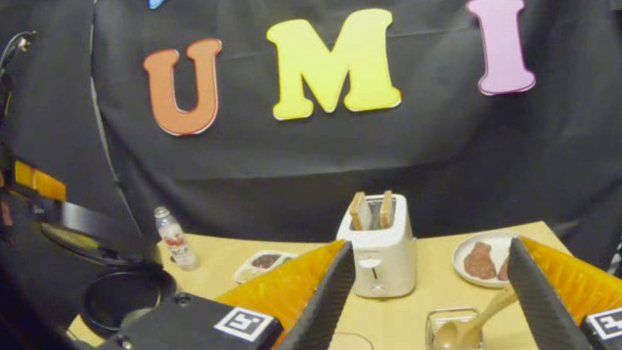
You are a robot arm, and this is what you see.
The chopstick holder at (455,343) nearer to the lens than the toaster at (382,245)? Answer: Yes.
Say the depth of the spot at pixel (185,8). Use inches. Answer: 32.2 inches.
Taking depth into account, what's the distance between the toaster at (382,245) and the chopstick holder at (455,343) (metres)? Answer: 0.223 metres.
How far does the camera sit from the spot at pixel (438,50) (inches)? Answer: 28.0 inches.
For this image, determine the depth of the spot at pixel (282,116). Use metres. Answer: 0.873 metres.
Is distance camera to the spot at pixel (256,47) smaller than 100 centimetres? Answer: Yes.
